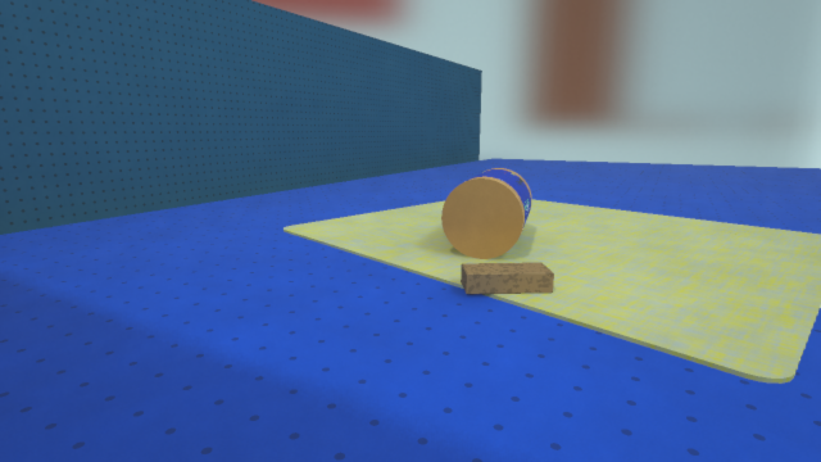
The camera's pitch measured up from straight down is 77°.
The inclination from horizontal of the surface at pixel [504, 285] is 90°.
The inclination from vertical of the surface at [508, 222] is 0°.
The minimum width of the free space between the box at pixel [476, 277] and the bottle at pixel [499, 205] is 0.047 m.
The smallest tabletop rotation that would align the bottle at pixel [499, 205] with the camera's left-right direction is 72°.
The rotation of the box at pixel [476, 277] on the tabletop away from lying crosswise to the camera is 3°.
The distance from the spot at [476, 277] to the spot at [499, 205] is 0.088 m.
